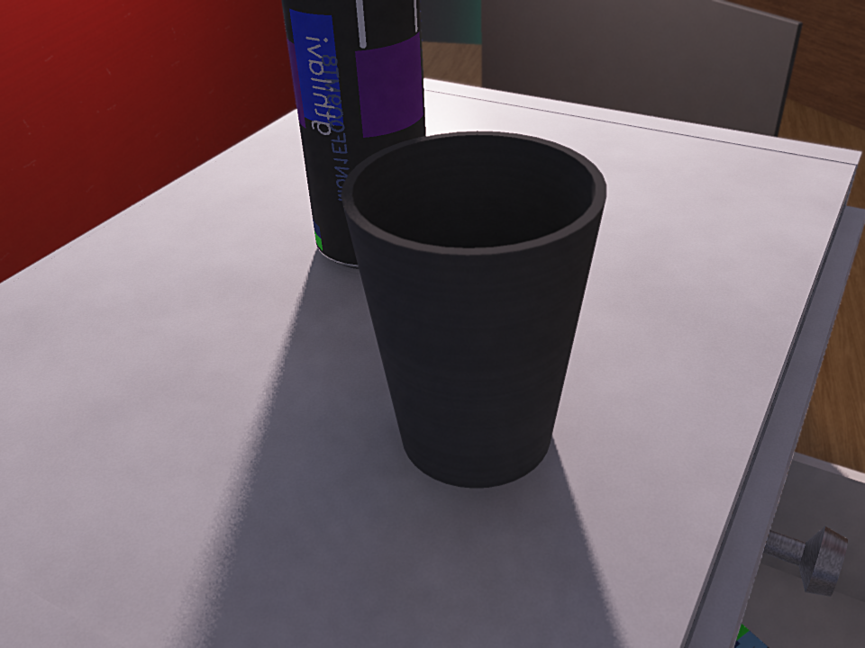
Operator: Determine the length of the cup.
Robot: 10.7 centimeters
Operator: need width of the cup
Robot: 6.2 centimeters
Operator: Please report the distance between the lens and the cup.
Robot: 21.2 centimeters
